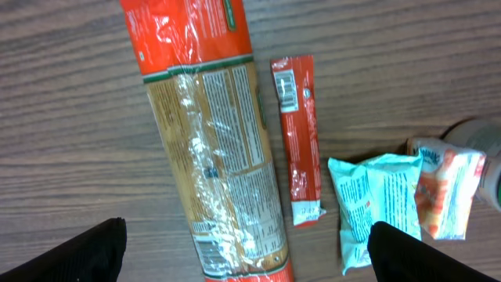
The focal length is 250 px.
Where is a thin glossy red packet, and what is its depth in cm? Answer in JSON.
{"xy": [293, 70], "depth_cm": 20.2}
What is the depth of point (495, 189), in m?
0.183
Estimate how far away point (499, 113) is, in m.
0.229
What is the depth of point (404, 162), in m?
0.209
